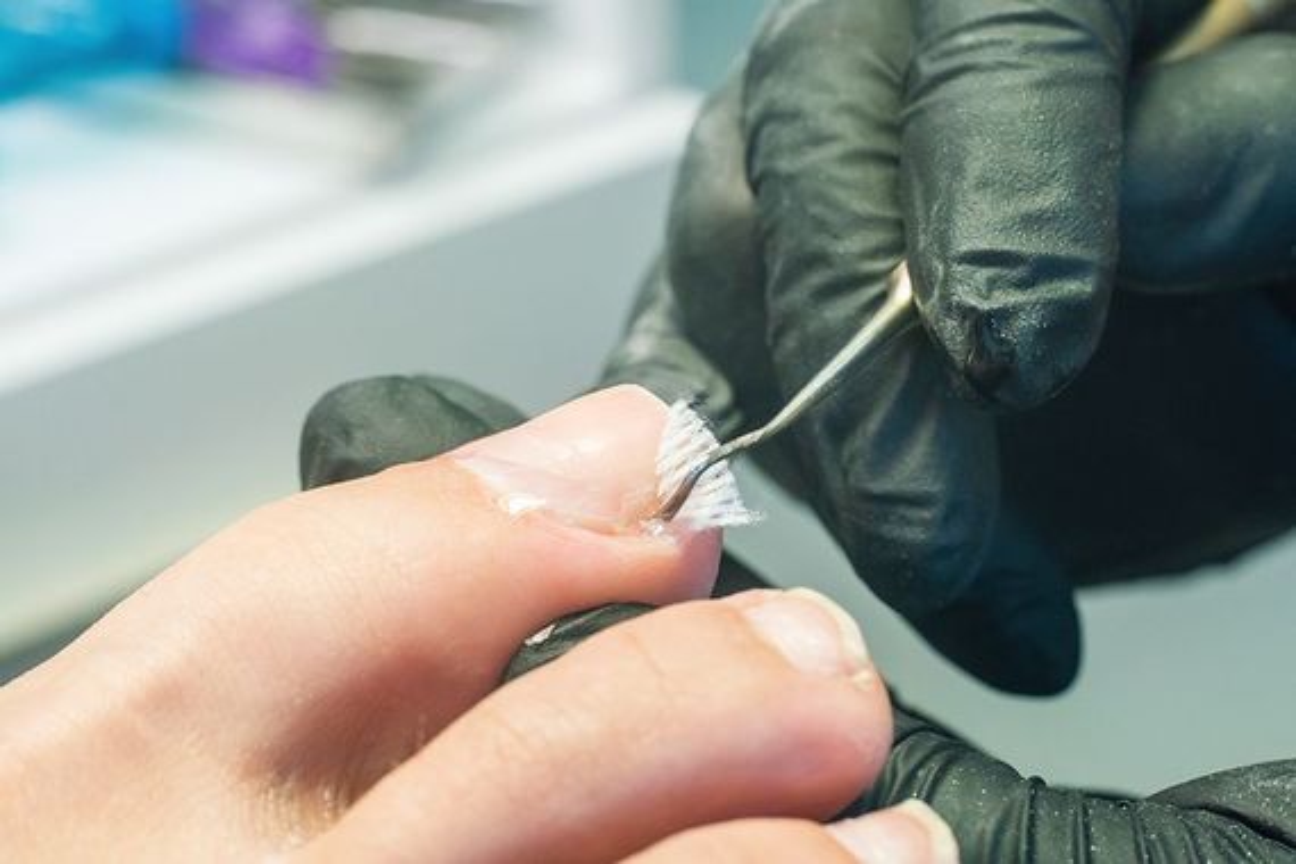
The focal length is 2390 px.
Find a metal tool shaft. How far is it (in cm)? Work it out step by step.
Pixel: (815, 387)
Opposite edges: (658, 519), (912, 296)
Span in pixels = √((912 - 658)² + (519 - 296)²) = 338 px
Real span ≈ 2.7 cm
Depth = focal length · real span / span in pixels = 2390 · 2.7 / 338 = 19.1 cm
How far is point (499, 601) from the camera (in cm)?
17.1
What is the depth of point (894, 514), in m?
0.196
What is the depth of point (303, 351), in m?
0.270
